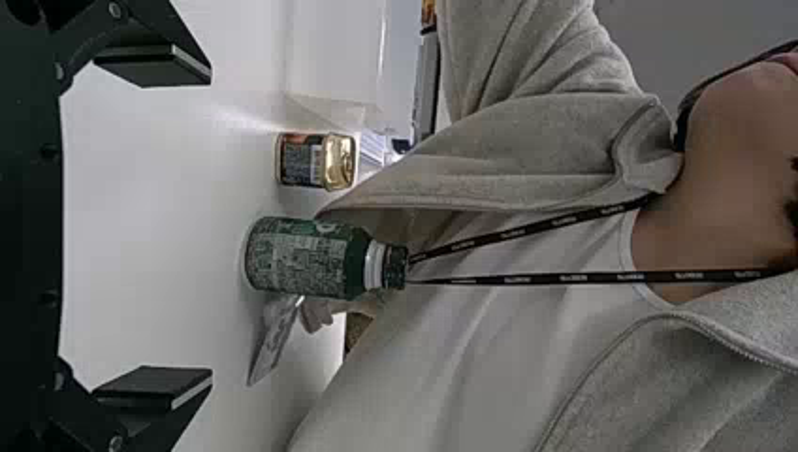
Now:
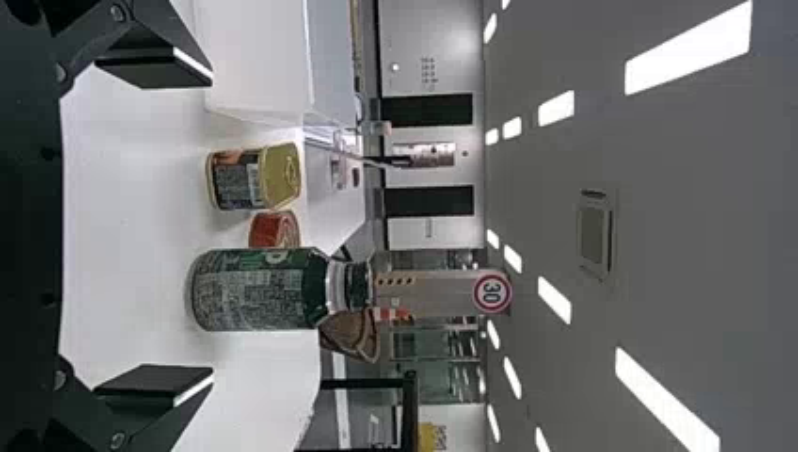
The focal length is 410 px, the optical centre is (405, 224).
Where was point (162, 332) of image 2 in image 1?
[218, 274]
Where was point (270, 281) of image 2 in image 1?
[316, 247]
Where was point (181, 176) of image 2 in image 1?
[255, 144]
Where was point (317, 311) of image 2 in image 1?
[354, 284]
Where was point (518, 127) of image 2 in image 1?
hidden
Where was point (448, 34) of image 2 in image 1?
hidden
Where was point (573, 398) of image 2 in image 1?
out of view
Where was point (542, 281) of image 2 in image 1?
hidden
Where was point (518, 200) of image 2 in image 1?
hidden
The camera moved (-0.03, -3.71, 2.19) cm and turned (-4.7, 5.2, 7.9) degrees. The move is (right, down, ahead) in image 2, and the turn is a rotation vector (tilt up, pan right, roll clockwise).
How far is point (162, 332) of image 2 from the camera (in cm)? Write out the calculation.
In image 1: (218, 274)
Lens distortion: small
With the camera's turn undone = (218, 274) rotated by (4.7, -5.2, -7.9) degrees = (180, 270)
Disparity in y = 270 - 332 = -62 px
Pixels from centre = 270 - 224 = 46 px
Depth = (focal length * move down - pixels from centre * move ahead) / disparity = (410 * (-3.71) - 46 * 2.19) / (-62) = (-1521.1 - 100.74) / (-62) = -1621.84 / (-62) = 26.2 cm
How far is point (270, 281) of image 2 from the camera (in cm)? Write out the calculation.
In image 1: (316, 247)
Lens distortion: small
With the camera's turn undone = (316, 247) rotated by (4.7, -5.2, -7.9) degrees = (278, 228)
Disparity in y = 228 - 281 = -53 px
Pixels from centre = 228 - 224 = 4 px
Depth = (focal length * move down - pixels from centre * move ahead) / disparity = (410 * (-3.71) - 4 * 2.19) / (-53) = (-1521.1 - 8.76) / (-53) = -1529.86 / (-53) = 28.9 cm
